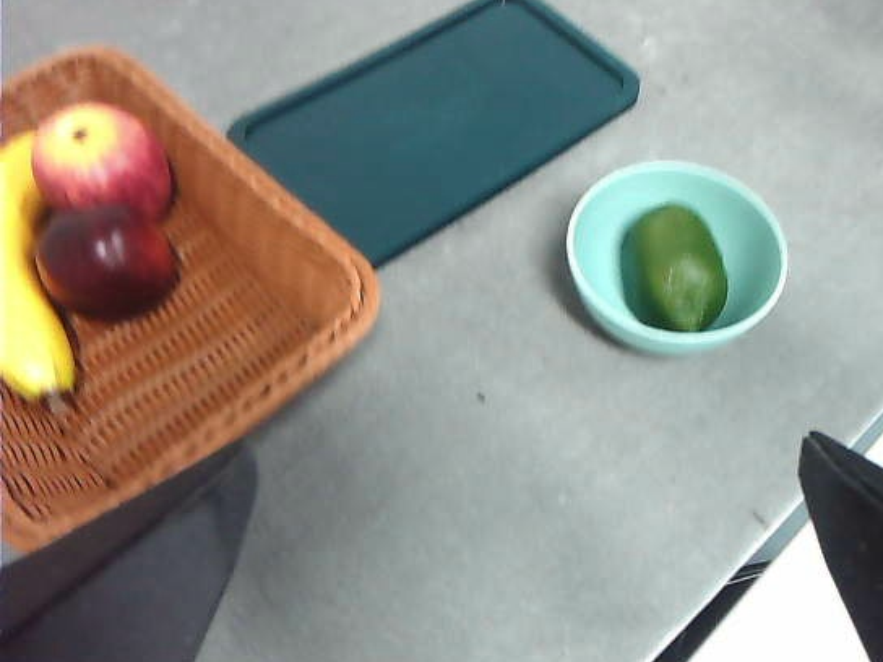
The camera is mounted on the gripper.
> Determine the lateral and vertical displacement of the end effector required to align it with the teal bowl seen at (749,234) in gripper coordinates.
The gripper should go 125 mm right and 55 mm down.
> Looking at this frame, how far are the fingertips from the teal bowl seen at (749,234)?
Approximately 336 mm.
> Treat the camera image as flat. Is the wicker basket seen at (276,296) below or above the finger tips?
The wicker basket seen at (276,296) appears above the finger tips in the camera image.
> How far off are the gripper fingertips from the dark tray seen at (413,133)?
The dark tray is 417 mm away.
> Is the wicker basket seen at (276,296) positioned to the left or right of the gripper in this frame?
Left, that's it.
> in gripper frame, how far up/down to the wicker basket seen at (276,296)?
Move the gripper 89 mm down.
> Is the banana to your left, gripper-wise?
yes
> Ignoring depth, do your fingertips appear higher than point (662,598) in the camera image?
Yes.
